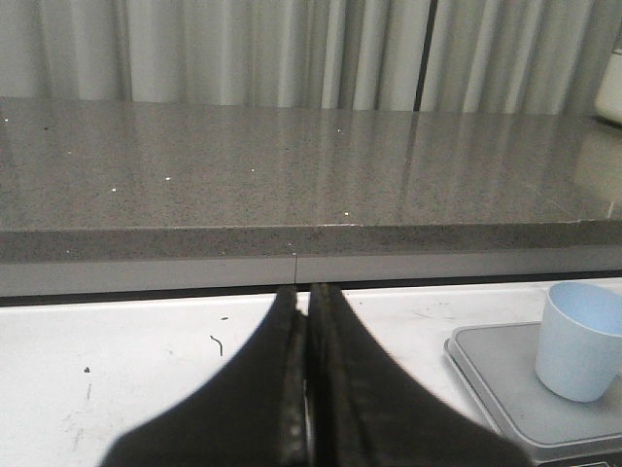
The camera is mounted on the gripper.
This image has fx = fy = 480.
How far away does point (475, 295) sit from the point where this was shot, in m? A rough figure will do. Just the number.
0.63
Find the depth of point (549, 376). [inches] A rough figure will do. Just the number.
17
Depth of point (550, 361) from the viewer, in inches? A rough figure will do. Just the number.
16
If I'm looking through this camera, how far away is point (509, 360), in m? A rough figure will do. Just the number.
0.46
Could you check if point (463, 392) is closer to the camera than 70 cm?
yes
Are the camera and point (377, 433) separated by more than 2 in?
yes
